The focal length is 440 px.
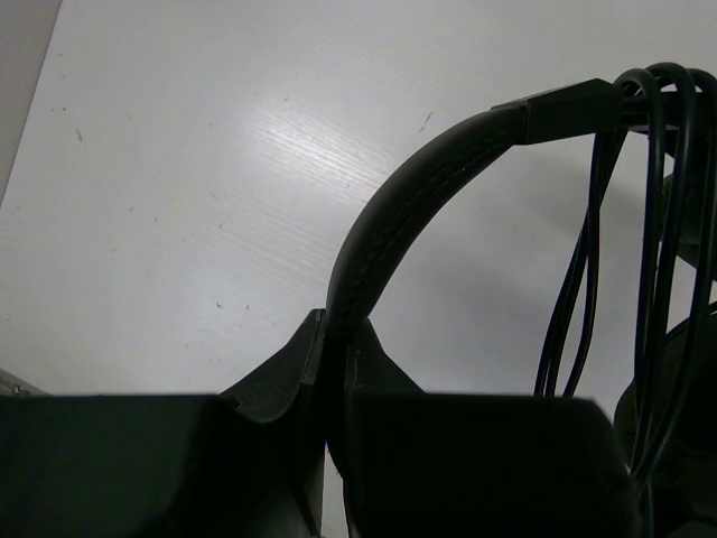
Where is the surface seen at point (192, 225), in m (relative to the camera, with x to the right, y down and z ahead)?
(-0.140, -0.040, 0.370)

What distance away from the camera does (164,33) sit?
34.3 cm

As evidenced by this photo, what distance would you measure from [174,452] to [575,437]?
0.03 meters

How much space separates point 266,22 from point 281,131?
0.08m

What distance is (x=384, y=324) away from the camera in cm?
36.9

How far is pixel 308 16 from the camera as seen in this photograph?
0.33 metres

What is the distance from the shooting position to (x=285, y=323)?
37.8 cm

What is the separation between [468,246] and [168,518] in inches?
13.33

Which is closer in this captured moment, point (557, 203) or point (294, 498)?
point (294, 498)

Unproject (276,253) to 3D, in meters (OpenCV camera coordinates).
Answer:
(-0.069, -0.016, 0.367)

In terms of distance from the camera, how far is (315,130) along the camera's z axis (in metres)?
0.35

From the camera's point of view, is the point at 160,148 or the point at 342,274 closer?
the point at 342,274

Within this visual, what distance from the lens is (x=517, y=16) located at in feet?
1.04

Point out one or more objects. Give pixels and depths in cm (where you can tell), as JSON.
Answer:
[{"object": "padded headband", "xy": [392, 213], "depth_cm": 11.3}, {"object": "thin black cable", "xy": [592, 279]}]

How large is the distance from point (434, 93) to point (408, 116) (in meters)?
0.03

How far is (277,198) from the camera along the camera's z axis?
35.9 centimetres

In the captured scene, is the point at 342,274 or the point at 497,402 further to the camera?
the point at 342,274

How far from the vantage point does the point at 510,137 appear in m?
0.10
